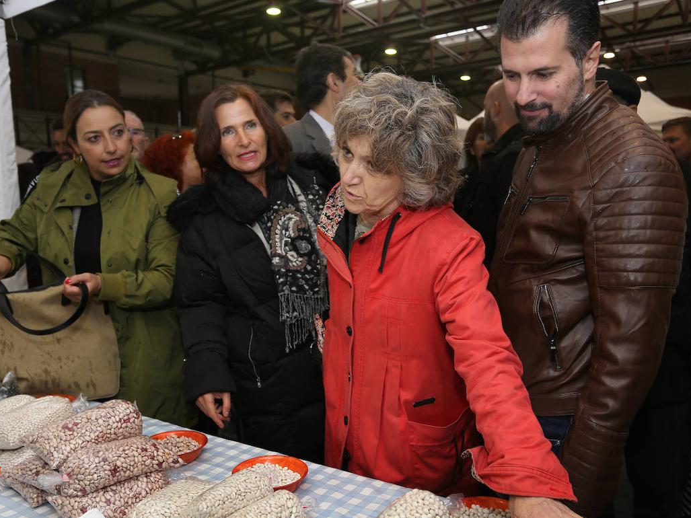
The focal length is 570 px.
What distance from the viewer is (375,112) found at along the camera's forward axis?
4.17ft

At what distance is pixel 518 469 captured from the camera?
980 millimetres

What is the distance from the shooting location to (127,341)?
6.74 ft

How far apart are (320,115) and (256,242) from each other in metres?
1.30

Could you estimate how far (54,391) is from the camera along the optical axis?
179cm

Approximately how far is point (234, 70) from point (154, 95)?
92.7 inches

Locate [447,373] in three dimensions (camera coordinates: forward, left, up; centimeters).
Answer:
(137, -24, -27)

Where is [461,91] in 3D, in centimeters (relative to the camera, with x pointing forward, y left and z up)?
(1783, -358, 519)

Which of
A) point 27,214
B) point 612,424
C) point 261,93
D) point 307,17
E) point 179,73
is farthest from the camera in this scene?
point 179,73

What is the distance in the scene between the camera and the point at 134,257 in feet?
6.65

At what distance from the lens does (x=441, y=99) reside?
4.33ft

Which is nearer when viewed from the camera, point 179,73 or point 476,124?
point 476,124

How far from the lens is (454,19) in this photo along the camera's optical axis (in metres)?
10.3

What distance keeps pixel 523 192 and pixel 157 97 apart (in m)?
15.8

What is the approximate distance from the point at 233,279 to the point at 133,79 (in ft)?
46.8

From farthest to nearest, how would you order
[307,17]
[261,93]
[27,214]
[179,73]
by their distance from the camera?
[179,73], [307,17], [261,93], [27,214]

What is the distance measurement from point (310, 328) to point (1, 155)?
1.54 meters

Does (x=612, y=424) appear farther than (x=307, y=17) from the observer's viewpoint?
No

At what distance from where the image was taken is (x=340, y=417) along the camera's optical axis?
1.47m

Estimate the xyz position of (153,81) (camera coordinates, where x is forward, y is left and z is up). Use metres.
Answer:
(14.61, 5.04, 4.64)

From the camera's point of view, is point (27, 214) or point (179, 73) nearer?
point (27, 214)

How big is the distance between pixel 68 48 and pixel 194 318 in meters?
11.8

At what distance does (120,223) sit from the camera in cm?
204
